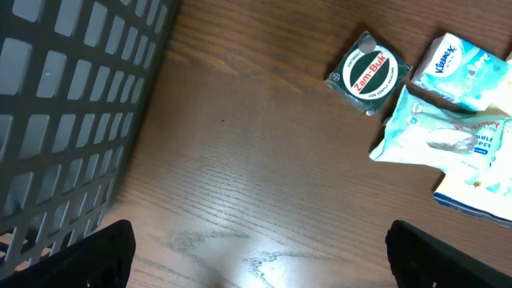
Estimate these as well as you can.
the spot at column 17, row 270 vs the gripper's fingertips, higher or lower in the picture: Lower.
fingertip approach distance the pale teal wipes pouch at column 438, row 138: 6in.
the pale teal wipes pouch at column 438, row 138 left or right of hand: Right.
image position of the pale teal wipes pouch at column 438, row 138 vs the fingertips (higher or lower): Higher.
